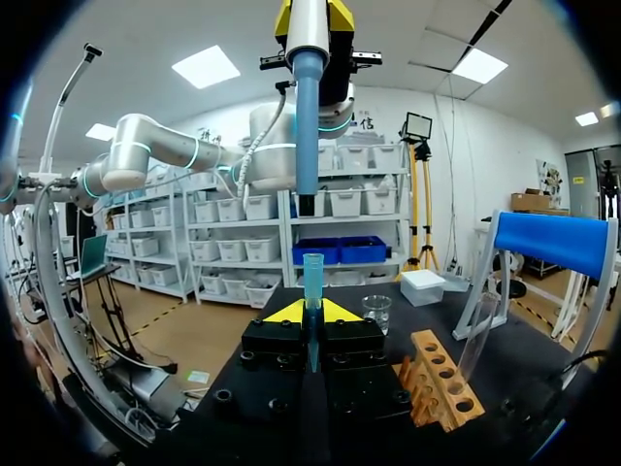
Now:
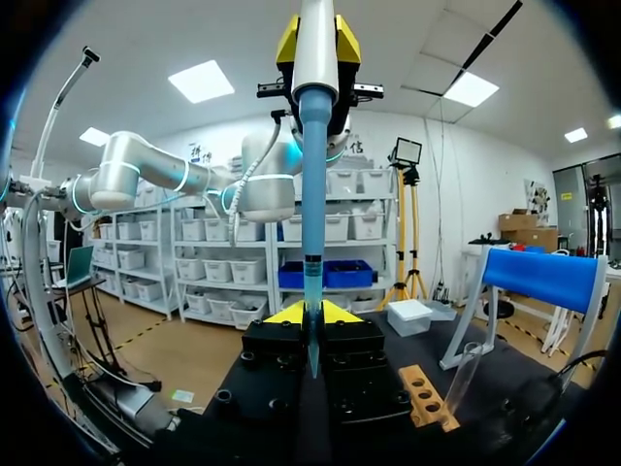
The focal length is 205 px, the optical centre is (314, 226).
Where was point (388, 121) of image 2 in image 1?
[398, 97]
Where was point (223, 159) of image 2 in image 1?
[233, 141]
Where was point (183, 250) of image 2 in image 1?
[197, 233]
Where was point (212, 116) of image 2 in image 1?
[219, 100]
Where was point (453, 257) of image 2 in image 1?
[466, 235]
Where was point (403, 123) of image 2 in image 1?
[412, 99]
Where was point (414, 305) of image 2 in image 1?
[427, 274]
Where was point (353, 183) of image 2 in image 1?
[365, 159]
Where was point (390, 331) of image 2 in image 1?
[403, 301]
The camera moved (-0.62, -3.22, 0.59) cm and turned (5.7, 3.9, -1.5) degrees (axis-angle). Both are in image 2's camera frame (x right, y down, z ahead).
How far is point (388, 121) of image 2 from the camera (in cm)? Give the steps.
Match in image 1: (398, 97)
Lens distortion: too large to triangulate
Depth by eye ≈ 236.6 cm
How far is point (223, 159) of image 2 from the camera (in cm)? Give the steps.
Match in image 1: (233, 141)
Lens distortion: too large to triangulate
Depth by eye ≈ 241.9 cm
